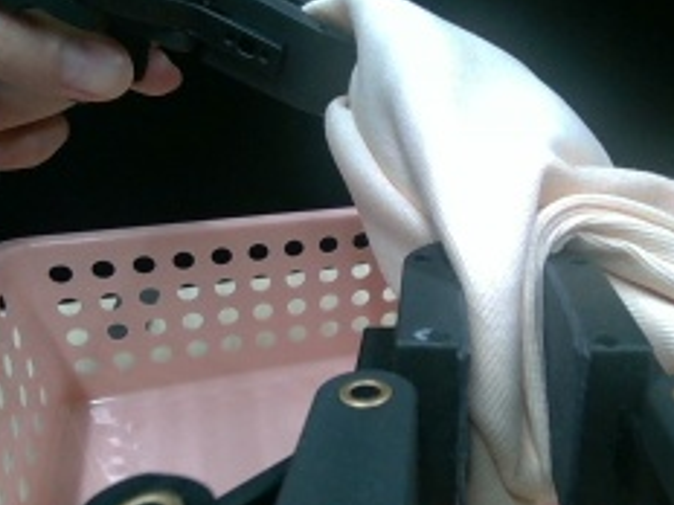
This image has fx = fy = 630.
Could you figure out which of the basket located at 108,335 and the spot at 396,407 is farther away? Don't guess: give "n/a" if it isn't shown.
the basket located at 108,335
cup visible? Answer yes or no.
no
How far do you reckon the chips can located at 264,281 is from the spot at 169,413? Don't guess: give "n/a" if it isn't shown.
n/a
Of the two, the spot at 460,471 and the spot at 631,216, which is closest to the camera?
the spot at 460,471
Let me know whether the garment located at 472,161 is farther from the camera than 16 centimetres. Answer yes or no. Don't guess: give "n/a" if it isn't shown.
no
